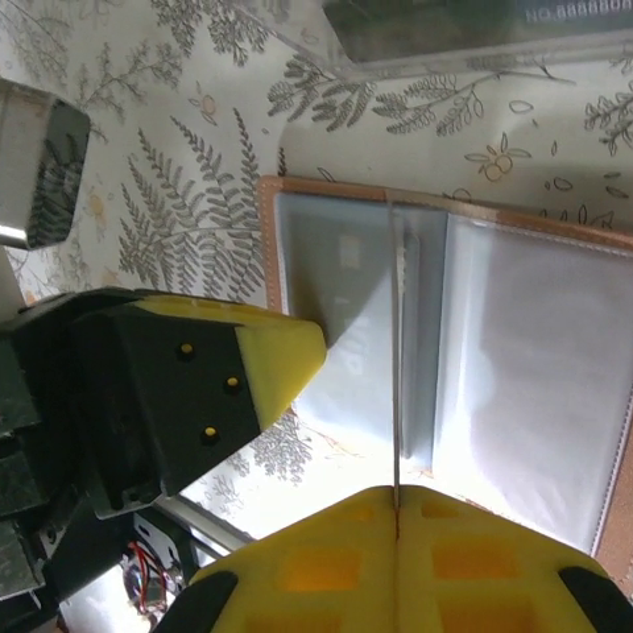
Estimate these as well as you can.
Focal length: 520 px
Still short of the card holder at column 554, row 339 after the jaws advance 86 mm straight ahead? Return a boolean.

False

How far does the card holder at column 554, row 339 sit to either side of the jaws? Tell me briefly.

About 44 mm right.

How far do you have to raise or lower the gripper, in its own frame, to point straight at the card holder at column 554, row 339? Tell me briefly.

Should be 7 mm up.

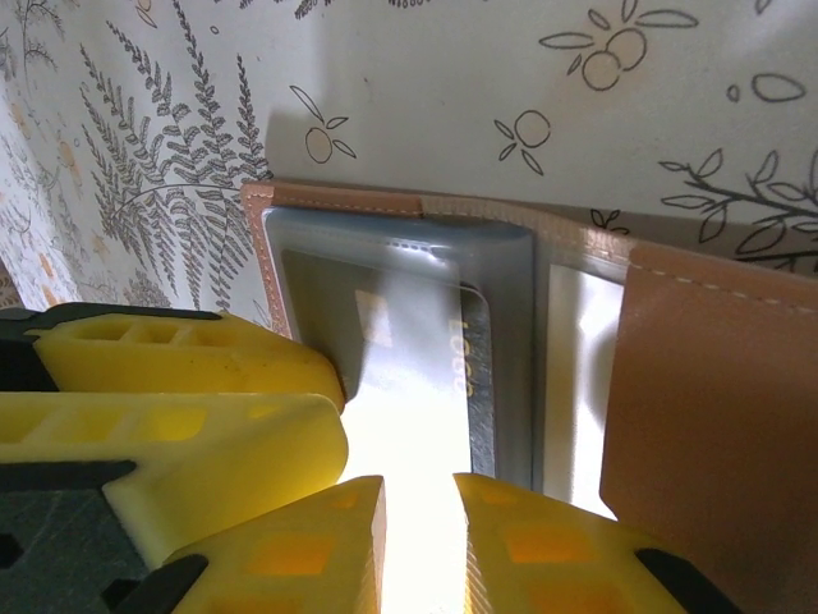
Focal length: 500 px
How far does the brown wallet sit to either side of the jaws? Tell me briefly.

About 39 mm right.

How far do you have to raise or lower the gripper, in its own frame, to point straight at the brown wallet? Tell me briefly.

Should be 25 mm up.

